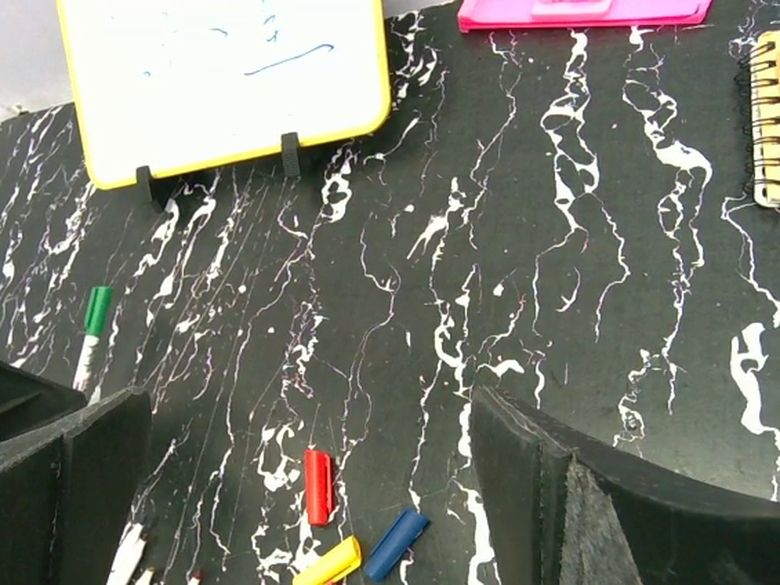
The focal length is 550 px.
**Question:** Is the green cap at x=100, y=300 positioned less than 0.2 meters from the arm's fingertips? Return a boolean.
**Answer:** false

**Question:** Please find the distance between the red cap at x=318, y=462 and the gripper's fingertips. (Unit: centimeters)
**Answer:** 17.2 centimeters from the fingertips.

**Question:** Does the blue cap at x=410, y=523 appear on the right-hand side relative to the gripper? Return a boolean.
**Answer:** true

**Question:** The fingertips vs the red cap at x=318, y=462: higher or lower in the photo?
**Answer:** In the photo, the fingertips appear higher than the red cap at x=318, y=462.

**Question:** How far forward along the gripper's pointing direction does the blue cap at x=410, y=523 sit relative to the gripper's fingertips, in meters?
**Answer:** 0.019 meters ahead.

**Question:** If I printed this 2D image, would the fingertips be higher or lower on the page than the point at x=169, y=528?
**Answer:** The fingertips are higher in the 2D image.

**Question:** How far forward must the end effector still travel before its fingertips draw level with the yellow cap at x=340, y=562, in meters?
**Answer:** Still 0.007 meters.

